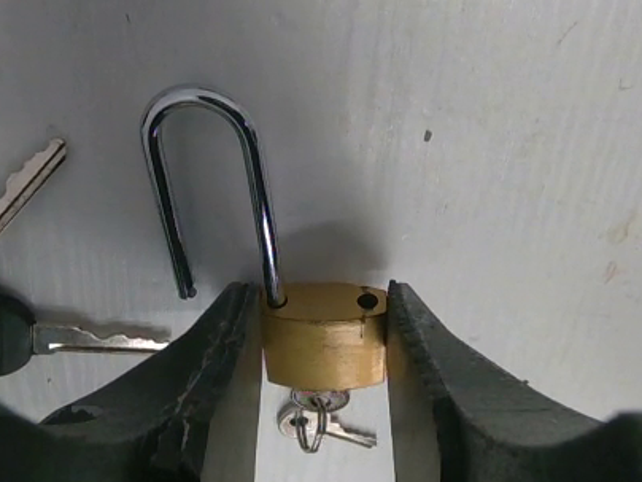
> Depth estimate for pixel (146, 185), please.
13.1 centimetres
> Who's farther from the camera here, pixel (556, 365) or pixel (491, 229)?
Pixel (556, 365)
> Under 29 centimetres from the camera, pixel (409, 80)? (yes/no)
Yes
> How far does the camera sit from pixel (377, 322)?
14.6 centimetres
> So how far away from us is pixel (383, 277) in this picture?
15.7 centimetres
> Give the depth of pixel (585, 342) relative to the camera.
18.5 centimetres
> Let me check the distance from pixel (377, 322) to pixel (585, 342).
7.7 centimetres
